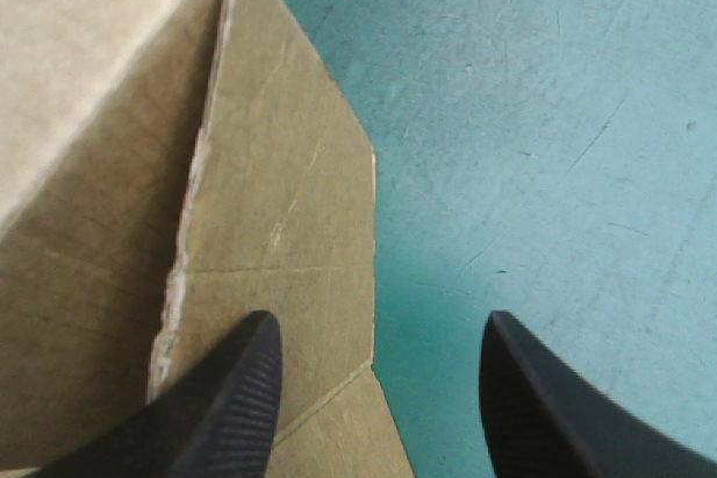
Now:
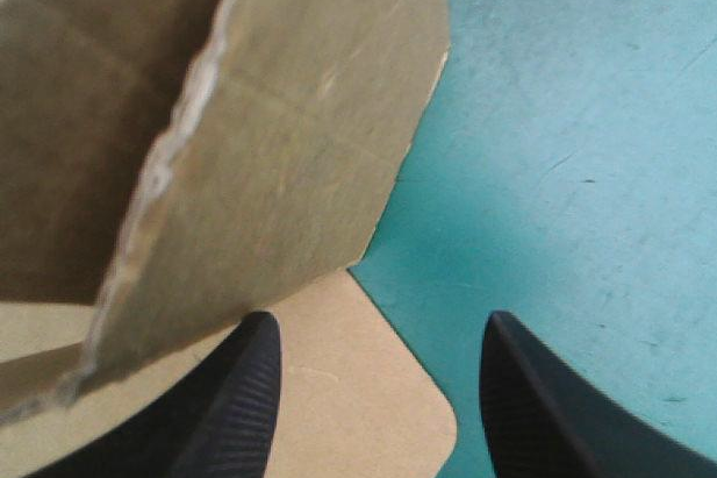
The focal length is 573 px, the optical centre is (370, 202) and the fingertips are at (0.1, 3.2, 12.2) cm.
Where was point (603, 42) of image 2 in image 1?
[500, 151]
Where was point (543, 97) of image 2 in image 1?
[455, 201]
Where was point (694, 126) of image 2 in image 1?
[583, 217]
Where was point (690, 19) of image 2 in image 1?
[569, 128]
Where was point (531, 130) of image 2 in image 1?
[448, 231]
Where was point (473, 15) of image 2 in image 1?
[391, 136]
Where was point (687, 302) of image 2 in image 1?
[597, 376]
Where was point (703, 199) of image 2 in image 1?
[599, 280]
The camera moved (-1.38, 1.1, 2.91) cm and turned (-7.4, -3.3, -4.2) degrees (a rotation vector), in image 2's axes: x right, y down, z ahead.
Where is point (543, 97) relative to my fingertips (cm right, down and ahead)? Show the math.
Same point in image 1: (455, 201)
Lens distortion: small
With the camera's turn undone = (455, 201) rotated by (7.4, 3.3, 4.2) degrees = (492, 134)
Parallax in x = 492 - 543 = -51 px
Pixels from centre = 492 - 370 = 122 px
Depth = (focal length * move right - pixels from centre * move ahead) / parallax = (573 * (-1.38) - 122 * 2.91) / (-51) = (-790.74 - 355.02) / (-51) = -1145.76 / (-51) = 22.5 cm
Right of the camera = (x - centre x) * depth / focal length = (543 - 370) * 22.5 / 573 = 6.8 cm
Down from the camera = (y - centre y) * depth / focal length = (97 - 202) * 22.5 / 573 = -4.1 cm
Offset = (right, down, depth) - fingertips = (6.8, -4.1, 22.5) - (0.1, 3.2, 12.2) = (6.7, -7.3, 10.3) cm
If I closed now, would that point be between the fingertips? no
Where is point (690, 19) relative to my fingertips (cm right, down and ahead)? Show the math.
Same point in image 1: (569, 128)
Lens distortion: small
With the camera's turn undone = (569, 128) rotated by (7.4, 3.3, 4.2) degrees = (620, 65)
Parallax in x = 620 - 690 = -70 px
Pixels from centre = 620 - 370 = 250 px
Depth = (focal length * move right - pixels from centre * move ahead) / parallax = (573 * (-1.38) - 250 * 2.91) / (-70) = (-790.74 - 727.5) / (-70) = -1518.24 / (-70) = 21.7 cm
Right of the camera = (x - centre x) * depth / focal length = (690 - 370) * 21.7 / 573 = 12.1 cm
Down from the camera = (y - centre y) * depth / focal length = (19 - 202) * 21.7 / 573 = -6.9 cm
Offset = (right, down, depth) - fingertips = (12.1, -6.9, 21.7) - (0.1, 3.2, 12.2) = (12.0, -10.1, 9.5) cm
If I closed now, would that point be between the fingertips? no
